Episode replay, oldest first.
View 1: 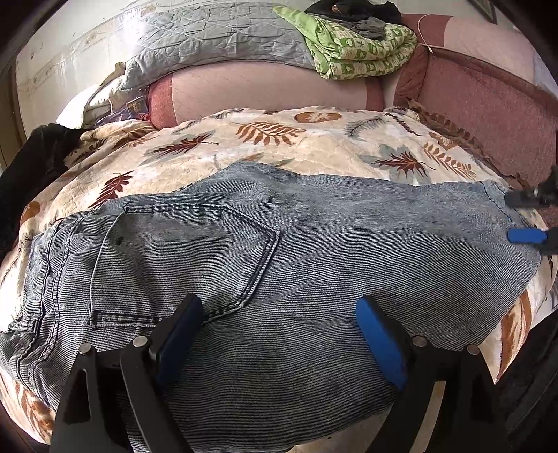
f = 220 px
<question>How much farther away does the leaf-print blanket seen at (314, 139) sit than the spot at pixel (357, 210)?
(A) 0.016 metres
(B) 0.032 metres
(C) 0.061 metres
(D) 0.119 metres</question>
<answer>D</answer>
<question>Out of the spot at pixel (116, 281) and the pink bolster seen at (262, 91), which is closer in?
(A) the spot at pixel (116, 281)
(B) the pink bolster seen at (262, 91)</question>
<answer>A</answer>
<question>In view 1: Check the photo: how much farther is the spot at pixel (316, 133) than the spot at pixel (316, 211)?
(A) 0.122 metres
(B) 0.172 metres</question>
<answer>A</answer>
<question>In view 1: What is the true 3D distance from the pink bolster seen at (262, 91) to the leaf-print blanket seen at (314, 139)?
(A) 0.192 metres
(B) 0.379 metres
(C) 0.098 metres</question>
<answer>B</answer>
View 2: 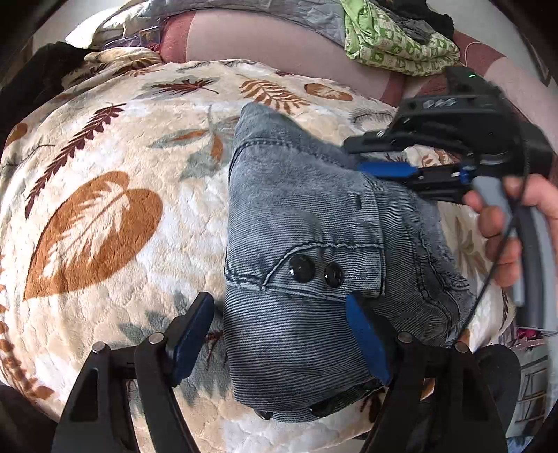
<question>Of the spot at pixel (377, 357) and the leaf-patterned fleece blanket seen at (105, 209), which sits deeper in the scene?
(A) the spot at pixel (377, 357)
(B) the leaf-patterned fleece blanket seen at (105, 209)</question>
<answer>B</answer>
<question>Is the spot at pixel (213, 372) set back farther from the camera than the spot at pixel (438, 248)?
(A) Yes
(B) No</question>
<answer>B</answer>
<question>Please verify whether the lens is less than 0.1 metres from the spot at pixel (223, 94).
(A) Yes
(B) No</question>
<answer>B</answer>
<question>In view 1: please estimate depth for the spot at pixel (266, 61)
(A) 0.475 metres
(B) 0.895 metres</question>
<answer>A</answer>
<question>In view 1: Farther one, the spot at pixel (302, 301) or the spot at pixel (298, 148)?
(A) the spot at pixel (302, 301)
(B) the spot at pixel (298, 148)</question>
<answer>B</answer>
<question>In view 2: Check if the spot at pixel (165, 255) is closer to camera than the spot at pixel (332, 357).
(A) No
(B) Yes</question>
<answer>A</answer>
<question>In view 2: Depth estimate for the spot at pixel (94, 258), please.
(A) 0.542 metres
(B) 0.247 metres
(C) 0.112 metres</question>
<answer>C</answer>
